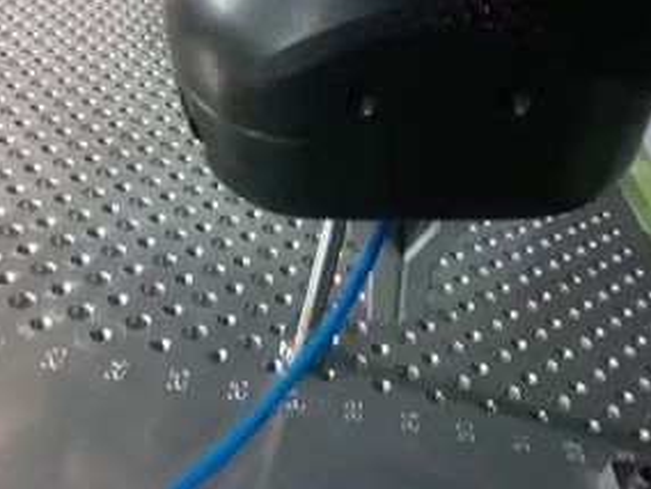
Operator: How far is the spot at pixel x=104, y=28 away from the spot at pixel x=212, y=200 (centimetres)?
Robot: around 22.2 cm
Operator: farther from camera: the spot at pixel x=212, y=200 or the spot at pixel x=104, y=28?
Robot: the spot at pixel x=104, y=28
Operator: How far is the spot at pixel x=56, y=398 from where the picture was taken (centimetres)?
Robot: around 21.4 cm
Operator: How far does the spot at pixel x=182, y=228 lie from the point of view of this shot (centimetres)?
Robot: around 30.5 cm
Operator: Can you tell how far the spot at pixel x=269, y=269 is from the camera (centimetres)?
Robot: around 29.4 cm
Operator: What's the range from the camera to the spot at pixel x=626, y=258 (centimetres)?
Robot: around 37.2 cm
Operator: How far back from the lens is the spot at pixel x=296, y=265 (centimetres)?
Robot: around 30.1 cm
